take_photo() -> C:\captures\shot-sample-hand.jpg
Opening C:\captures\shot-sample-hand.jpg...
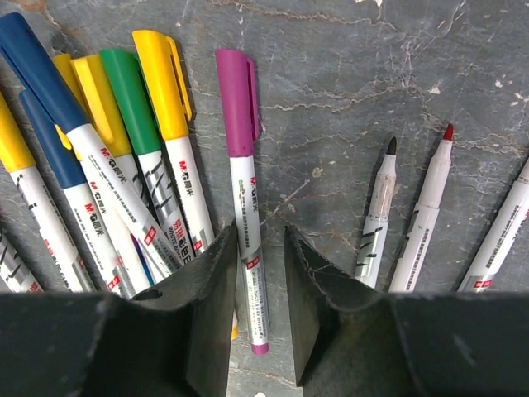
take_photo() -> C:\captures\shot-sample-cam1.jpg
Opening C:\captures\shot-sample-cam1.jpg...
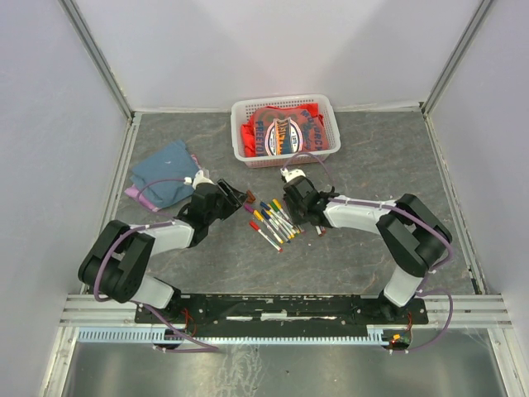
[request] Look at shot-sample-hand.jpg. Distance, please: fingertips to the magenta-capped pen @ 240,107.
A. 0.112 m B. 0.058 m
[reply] B. 0.058 m
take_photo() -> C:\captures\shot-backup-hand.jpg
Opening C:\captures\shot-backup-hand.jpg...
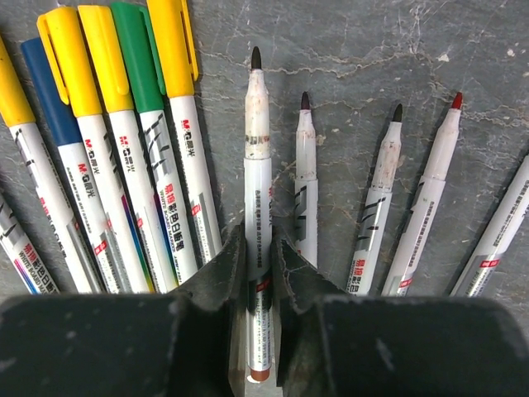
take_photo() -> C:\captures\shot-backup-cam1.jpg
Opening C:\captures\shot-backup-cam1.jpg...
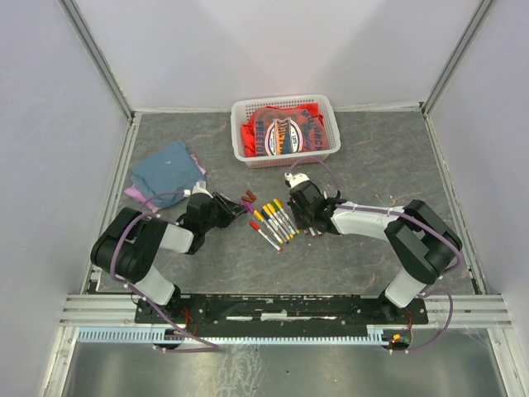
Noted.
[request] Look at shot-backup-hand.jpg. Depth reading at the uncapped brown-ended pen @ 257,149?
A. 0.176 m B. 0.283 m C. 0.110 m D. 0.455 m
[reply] C. 0.110 m
